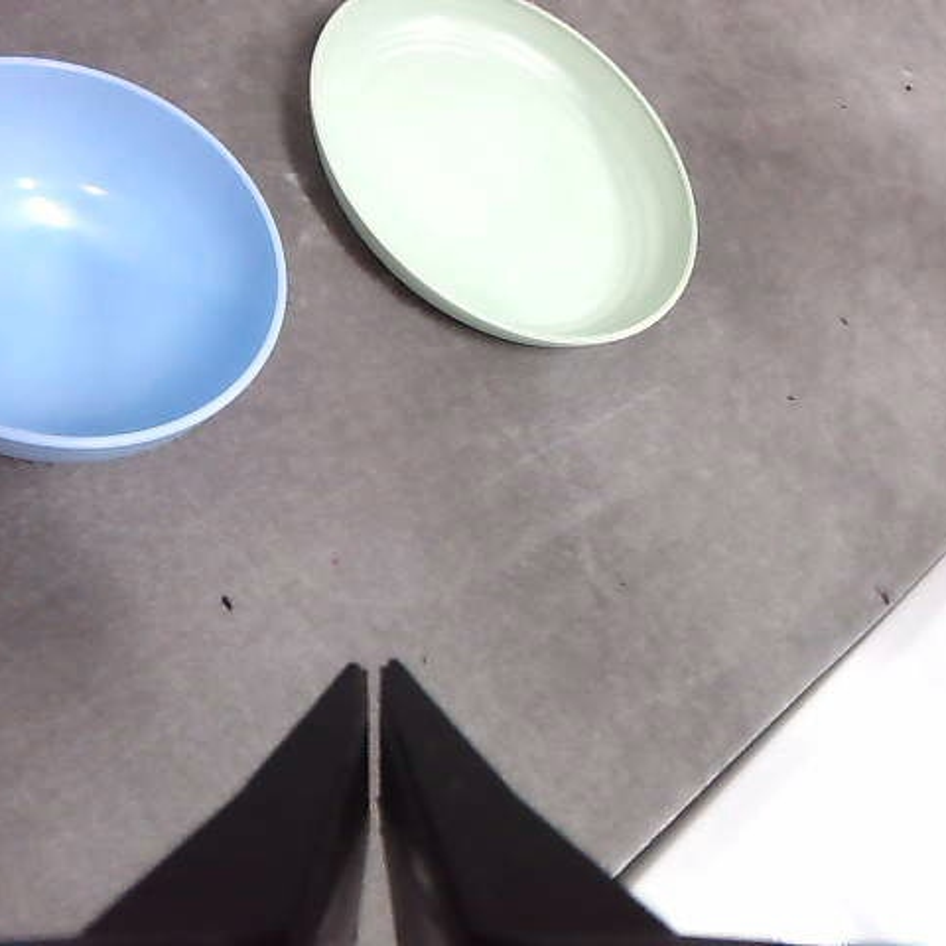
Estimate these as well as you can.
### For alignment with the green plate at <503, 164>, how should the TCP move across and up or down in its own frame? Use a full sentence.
The in-plane displacement between the gripper axis and the green plate at <503, 164> amounts to 61 mm to the right and 59 mm up.

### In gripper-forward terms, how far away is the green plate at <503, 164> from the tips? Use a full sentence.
The gripper's remaining advance to be level with the green plate at <503, 164> is 356 mm.

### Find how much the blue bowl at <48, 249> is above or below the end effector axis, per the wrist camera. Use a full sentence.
Seen from the wrist camera, the blue bowl at <48, 249> sits off the gripper axis vertically, at 35 mm up.

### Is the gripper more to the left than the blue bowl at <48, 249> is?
No

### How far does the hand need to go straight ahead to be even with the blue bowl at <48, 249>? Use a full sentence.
Counting only the direction the gripper points, the blue bowl at <48, 249> is ahead of the jaw tips by 218 mm.

